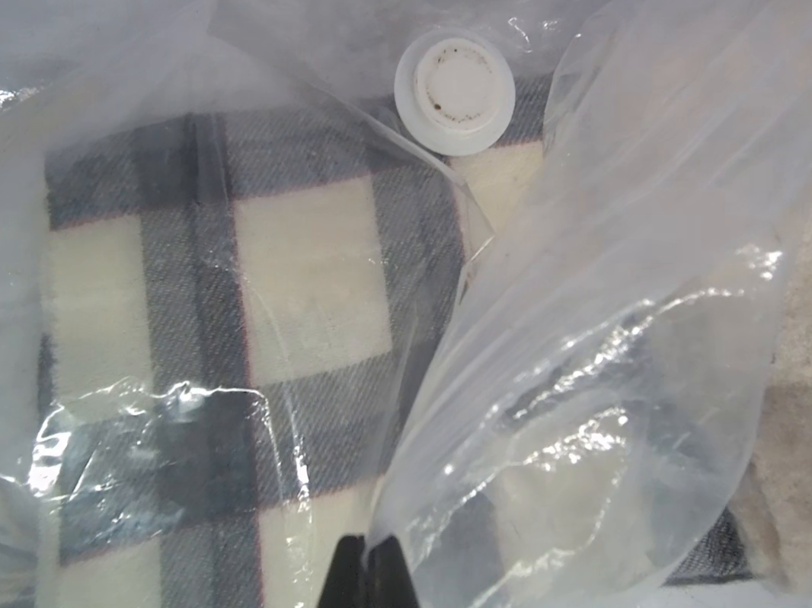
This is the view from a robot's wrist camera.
### When the folded grey-and-cream checked cloth at (255, 267) is moved to the white valve cap at (453, 97), does it go right or left in the photo?
a. right
b. left
a

### Toward the white valve cap at (453, 97) in the image: is the folded grey-and-cream checked cloth at (255, 267) moved up or down?
a. down
b. up
b

### In terms of width, is the white valve cap at (453, 97) larger than 100 mm?
a. Yes
b. No
b

